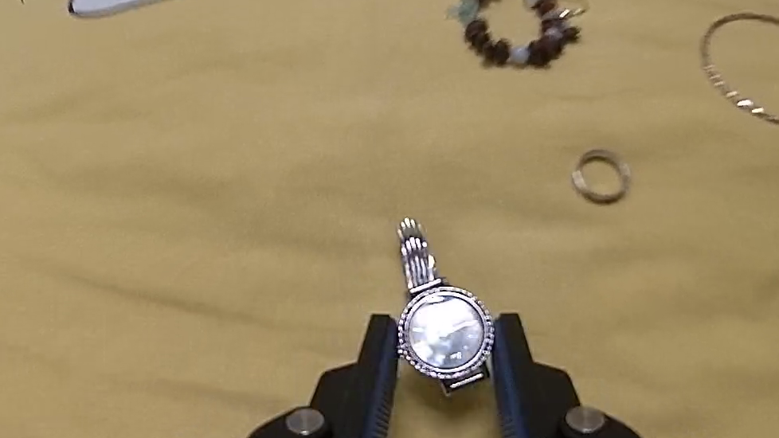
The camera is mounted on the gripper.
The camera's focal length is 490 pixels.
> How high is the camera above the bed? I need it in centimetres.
14.6
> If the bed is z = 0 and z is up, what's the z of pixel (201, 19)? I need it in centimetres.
0.0
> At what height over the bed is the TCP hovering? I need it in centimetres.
1.6
